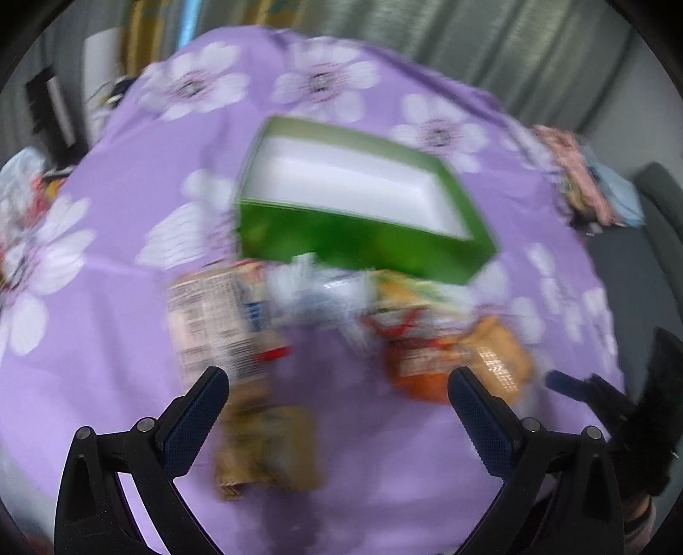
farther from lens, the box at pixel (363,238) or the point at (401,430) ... box at pixel (363,238)
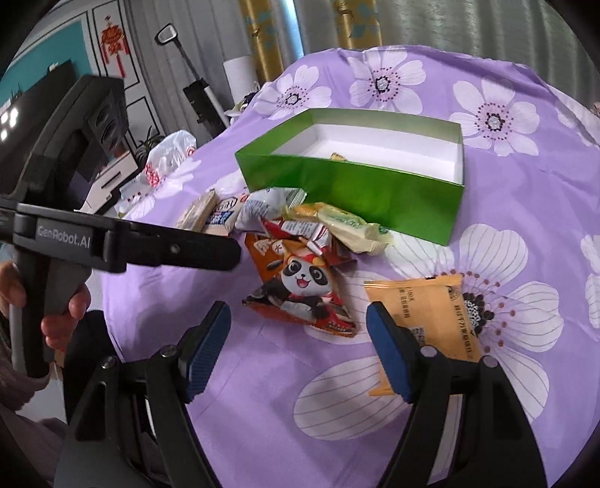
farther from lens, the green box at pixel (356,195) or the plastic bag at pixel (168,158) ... plastic bag
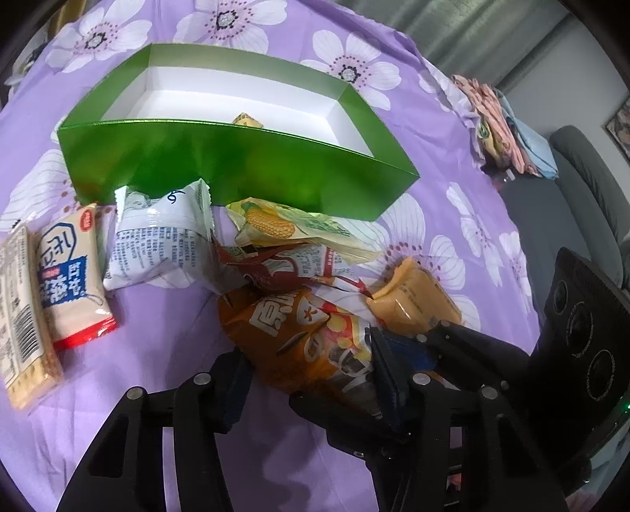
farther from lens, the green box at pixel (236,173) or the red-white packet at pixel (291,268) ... green box
